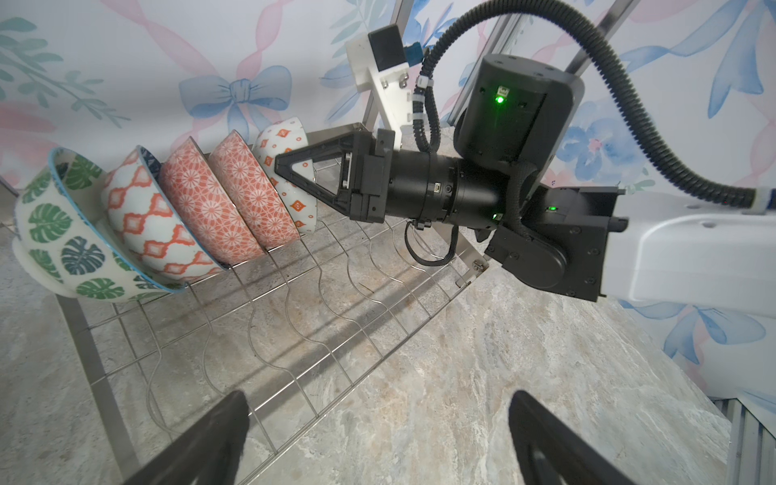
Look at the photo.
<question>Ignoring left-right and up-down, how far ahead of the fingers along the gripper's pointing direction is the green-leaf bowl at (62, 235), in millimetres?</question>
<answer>Estimated 92 millimetres.</answer>
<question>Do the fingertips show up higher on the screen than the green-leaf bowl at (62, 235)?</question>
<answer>No.</answer>
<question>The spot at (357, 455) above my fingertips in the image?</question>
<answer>No.</answer>
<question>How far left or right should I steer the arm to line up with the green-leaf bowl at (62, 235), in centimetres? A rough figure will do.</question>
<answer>For the green-leaf bowl at (62, 235): 19 centimetres left.</answer>
